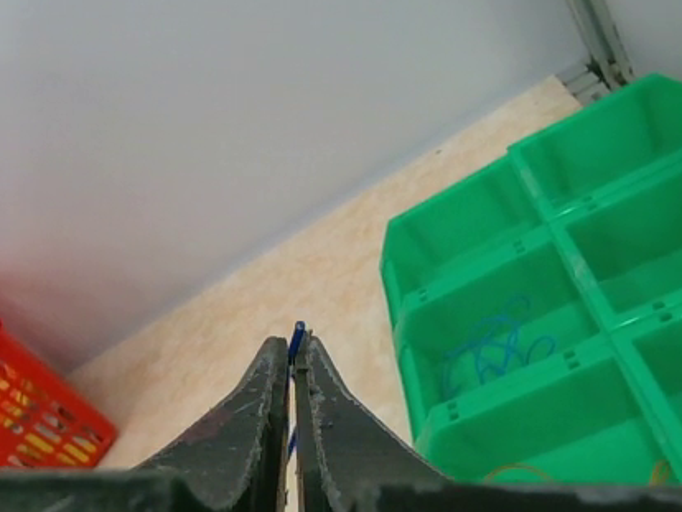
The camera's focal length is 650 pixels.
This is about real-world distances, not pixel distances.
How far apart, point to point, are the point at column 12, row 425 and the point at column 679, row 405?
I get 67.4 centimetres.
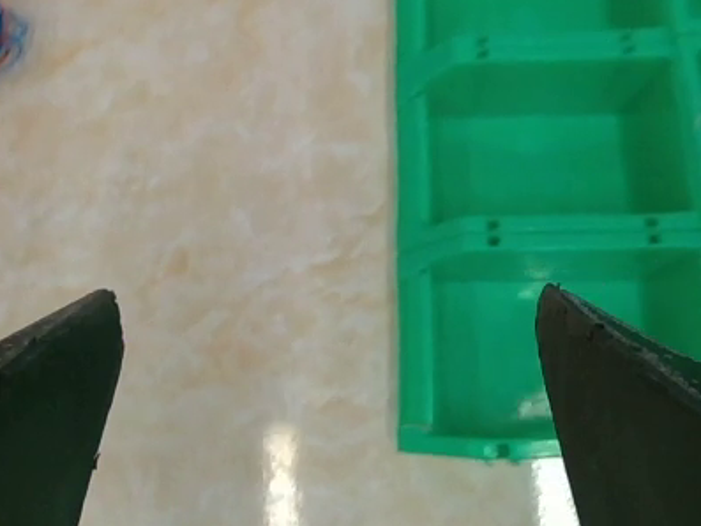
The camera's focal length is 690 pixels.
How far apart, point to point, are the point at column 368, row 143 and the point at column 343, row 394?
I get 17.8 centimetres.
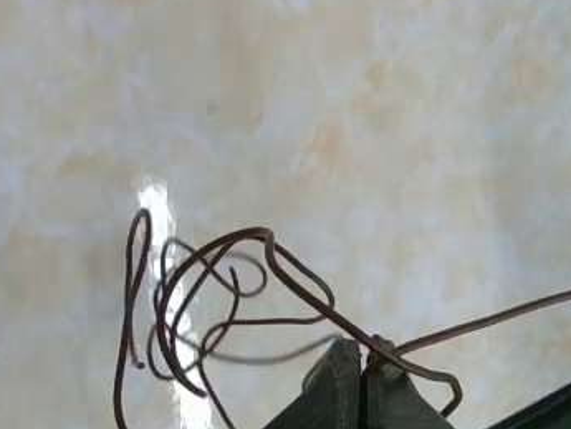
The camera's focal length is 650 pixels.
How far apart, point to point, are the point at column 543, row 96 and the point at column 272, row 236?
I get 22.7 centimetres.
